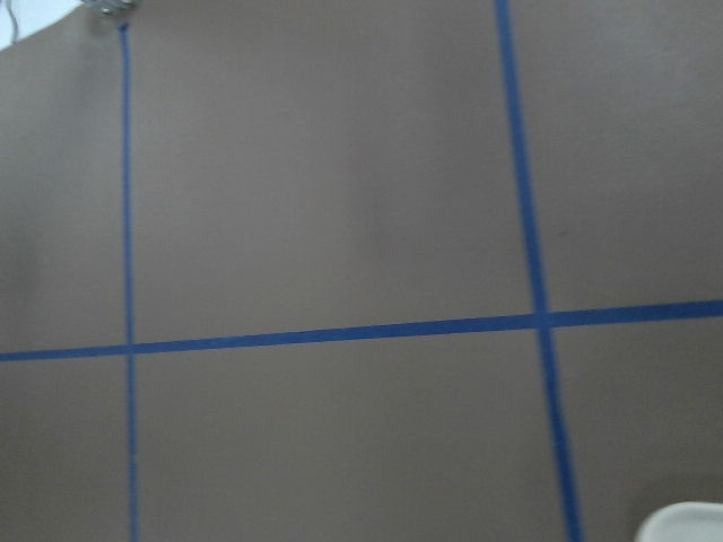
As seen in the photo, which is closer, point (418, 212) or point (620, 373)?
point (620, 373)

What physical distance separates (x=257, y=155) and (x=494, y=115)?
205 mm

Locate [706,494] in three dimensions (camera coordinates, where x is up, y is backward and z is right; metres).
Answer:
(-0.128, -0.293, 0.195)

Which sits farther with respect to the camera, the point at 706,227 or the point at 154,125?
the point at 154,125

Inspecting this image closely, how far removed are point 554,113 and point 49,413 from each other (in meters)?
0.541

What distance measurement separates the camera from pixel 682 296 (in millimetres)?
312

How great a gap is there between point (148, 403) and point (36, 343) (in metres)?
0.172

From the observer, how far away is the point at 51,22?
0.613 m

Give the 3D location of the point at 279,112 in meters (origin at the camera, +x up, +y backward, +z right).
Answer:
(0.137, -0.455, -0.072)

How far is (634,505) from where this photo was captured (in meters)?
0.307

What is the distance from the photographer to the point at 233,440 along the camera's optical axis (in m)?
0.429

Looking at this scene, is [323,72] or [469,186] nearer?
[469,186]

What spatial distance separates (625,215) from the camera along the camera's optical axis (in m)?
0.331

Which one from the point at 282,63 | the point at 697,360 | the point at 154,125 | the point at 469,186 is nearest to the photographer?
the point at 697,360

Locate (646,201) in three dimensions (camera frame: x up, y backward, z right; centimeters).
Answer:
(4.2, -32.7, 17.9)

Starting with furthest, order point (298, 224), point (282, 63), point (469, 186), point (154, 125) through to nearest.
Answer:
point (154, 125) > point (282, 63) > point (298, 224) > point (469, 186)

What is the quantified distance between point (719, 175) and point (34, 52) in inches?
27.79

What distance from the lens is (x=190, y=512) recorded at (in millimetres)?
437

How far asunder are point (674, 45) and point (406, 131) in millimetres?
184

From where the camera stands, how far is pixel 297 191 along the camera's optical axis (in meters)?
0.436

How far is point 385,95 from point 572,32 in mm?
140

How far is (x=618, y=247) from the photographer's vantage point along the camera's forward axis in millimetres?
330

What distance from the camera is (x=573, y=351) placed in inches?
13.09
